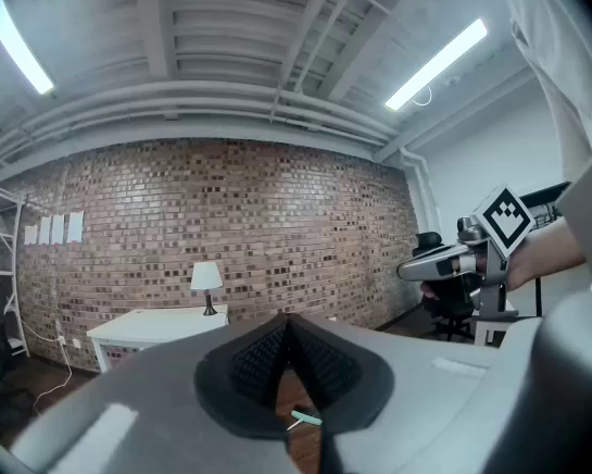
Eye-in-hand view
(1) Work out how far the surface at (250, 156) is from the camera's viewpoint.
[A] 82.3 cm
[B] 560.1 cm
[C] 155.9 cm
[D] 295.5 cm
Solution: C
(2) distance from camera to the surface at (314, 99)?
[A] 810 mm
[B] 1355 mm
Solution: B
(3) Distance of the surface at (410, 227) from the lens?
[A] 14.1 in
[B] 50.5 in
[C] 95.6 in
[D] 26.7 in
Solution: C
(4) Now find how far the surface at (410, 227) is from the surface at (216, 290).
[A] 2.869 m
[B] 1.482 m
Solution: A
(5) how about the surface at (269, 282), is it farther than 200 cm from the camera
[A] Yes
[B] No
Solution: B
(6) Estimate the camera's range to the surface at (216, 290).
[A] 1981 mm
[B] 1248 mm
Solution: B
